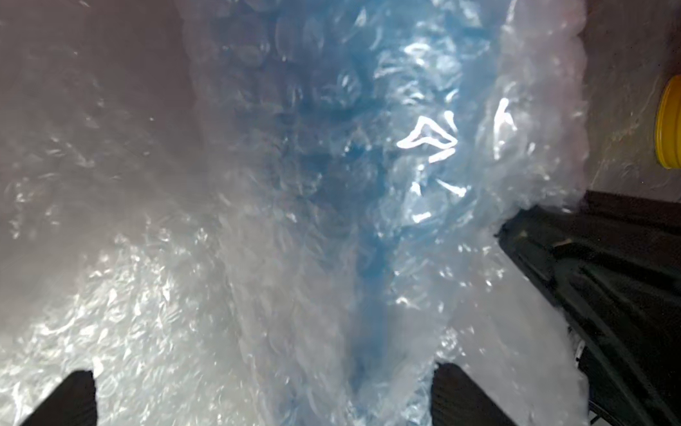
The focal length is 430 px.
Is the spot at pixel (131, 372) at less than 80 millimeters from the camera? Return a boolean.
false
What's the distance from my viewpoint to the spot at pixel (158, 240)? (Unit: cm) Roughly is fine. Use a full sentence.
From the viewpoint of this photo, the spot at pixel (158, 240) is 14 centimeters away.
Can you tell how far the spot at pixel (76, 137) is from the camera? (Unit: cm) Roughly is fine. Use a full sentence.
From the viewpoint of this photo, the spot at pixel (76, 137) is 12 centimeters away.
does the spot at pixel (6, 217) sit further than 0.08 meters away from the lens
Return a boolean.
true
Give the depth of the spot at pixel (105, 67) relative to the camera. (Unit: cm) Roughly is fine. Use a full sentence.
The spot at pixel (105, 67) is at a depth of 12 centimeters.
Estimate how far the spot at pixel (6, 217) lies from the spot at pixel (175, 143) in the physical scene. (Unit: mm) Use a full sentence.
Measured in 3D, the distance from the spot at pixel (175, 143) to the spot at pixel (6, 217) is 52 millimeters.
